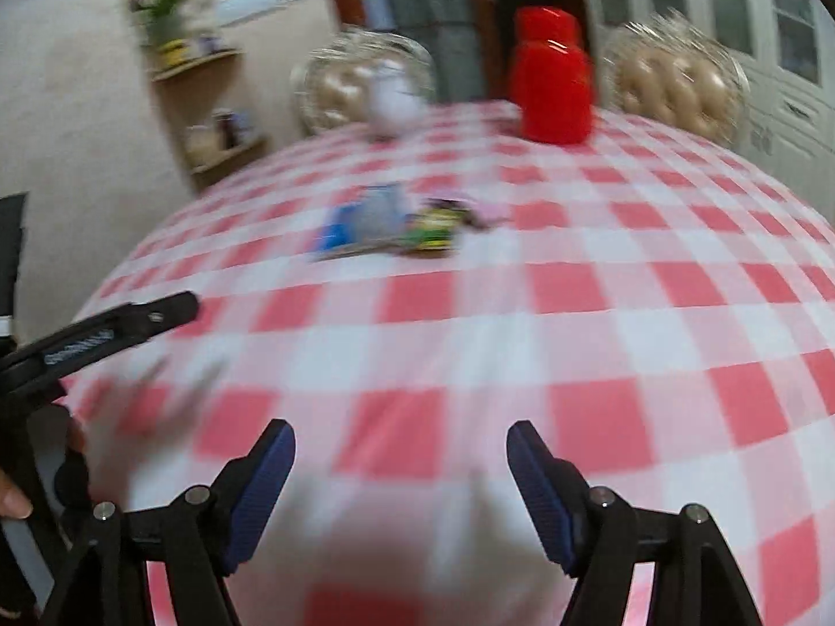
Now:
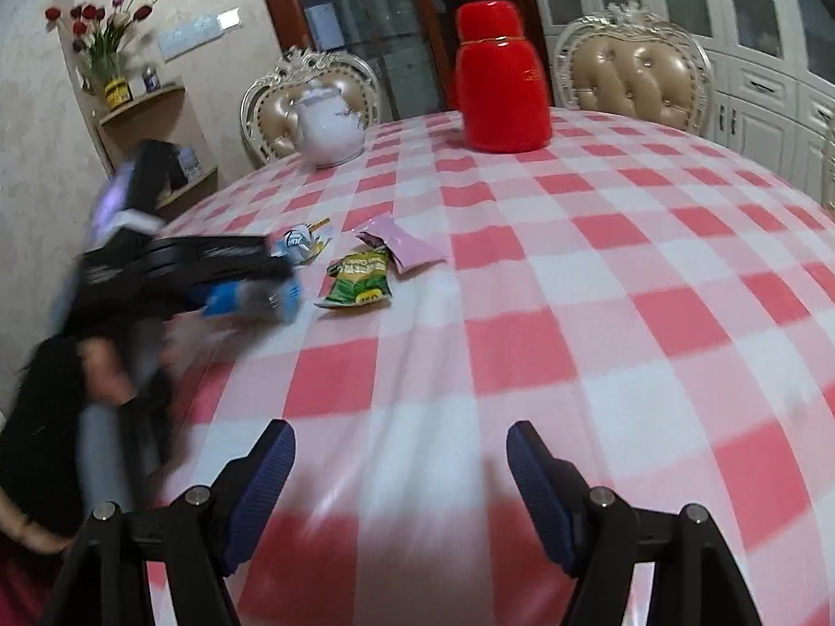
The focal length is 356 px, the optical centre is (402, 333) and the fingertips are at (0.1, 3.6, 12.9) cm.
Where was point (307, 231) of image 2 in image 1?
[377, 190]
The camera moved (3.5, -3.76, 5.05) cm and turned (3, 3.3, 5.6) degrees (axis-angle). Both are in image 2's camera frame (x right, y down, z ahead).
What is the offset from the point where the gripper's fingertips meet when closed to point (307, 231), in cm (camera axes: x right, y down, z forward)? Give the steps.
In image 1: (377, 190)
Lens distortion: too large to triangulate
Depth by eye: about 31.7 cm
Right of the camera: about -9.0 cm
Down from the camera: about -9.6 cm
From the fingertips = (right, down, depth) - fingertips = (-9.0, -9.6, 31.7) - (0.1, 3.6, 12.9) = (-9.1, -13.2, 18.8) cm
If I closed now, would that point be between the fingertips? no
